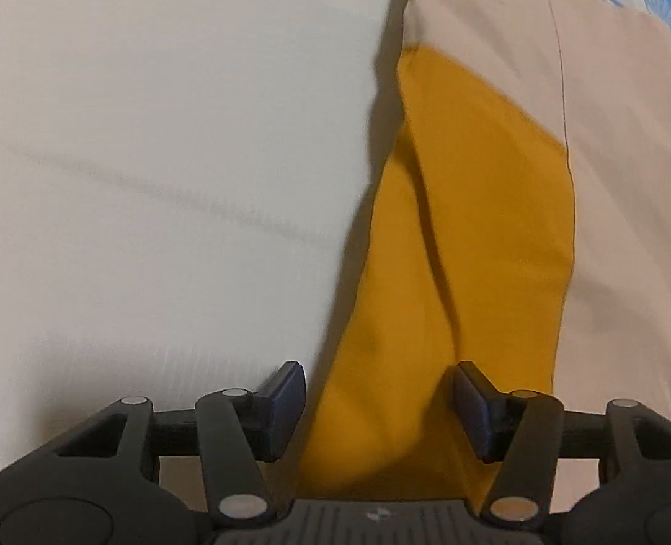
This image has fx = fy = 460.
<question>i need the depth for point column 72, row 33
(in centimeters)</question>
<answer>The z-distance from the camera to point column 72, row 33 is 18.5 cm.</answer>
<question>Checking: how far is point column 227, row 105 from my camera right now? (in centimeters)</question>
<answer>In this image, the depth of point column 227, row 105 is roughly 19.8 cm.</answer>
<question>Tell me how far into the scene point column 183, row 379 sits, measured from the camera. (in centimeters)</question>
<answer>The z-distance from the camera to point column 183, row 379 is 16.8 cm.</answer>
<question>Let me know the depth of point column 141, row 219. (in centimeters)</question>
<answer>The depth of point column 141, row 219 is 17.7 cm.</answer>
